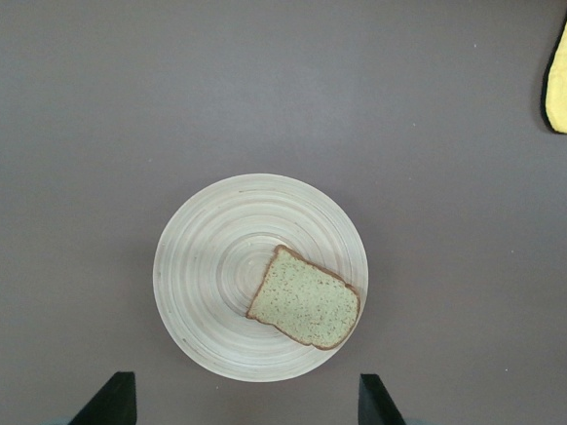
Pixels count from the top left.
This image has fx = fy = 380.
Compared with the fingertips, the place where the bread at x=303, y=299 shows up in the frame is higher.
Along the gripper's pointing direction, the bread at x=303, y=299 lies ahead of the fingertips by 360 millimeters.
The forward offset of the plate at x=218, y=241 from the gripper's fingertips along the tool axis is 375 millimeters.
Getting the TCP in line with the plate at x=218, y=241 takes 67 millimeters to the left and 25 millimeters up.
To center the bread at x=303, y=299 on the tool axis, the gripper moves 52 millimeters to the right and 55 millimeters down.
